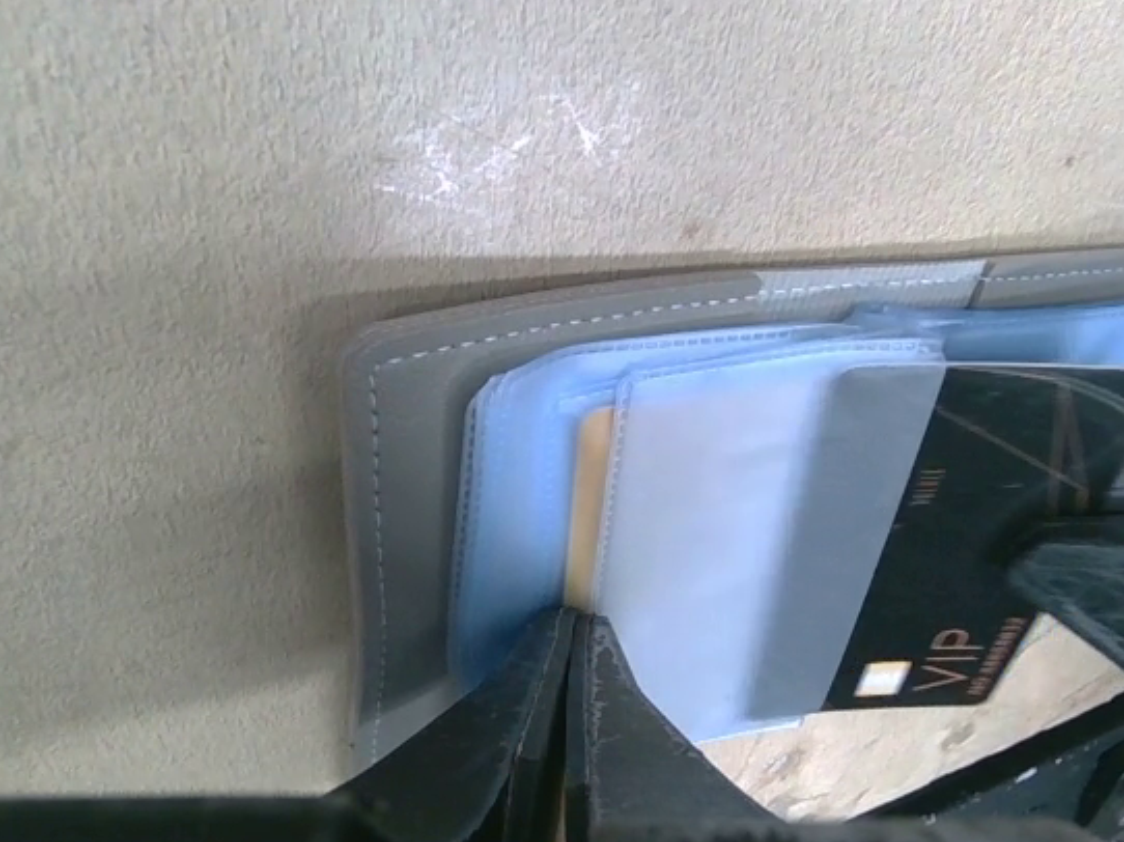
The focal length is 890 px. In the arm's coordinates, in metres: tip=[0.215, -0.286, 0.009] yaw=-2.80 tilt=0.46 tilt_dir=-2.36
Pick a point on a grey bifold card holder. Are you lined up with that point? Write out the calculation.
Grey bifold card holder: pixel (419, 361)
Spot straight below the gripper: (558, 605)
Gap right in the picture ≈ -0.018 m
Gap up in the picture ≈ 0.053 m
Picture right, in the arm's axes = (cos(yaw), sin(yaw)) = (cos(-2.80), sin(-2.80)) = (-0.942, -0.335)
Picture up, in the arm's axes = (-sin(yaw), cos(yaw)) = (0.335, -0.942)
Move = gap right · picture right + gap up · picture up = -0.018 · (-0.942, -0.335) + 0.053 · (0.335, -0.942) = (0.035, -0.044) m
New position = tip + move = (0.215, -0.286) + (0.035, -0.044) = (0.250, -0.330) m
Length of the move = √(0.035² + (-0.044)²) = 0.056 m
Lined up (within 0.02 m)? 0.056 ≥ 0.02, so no
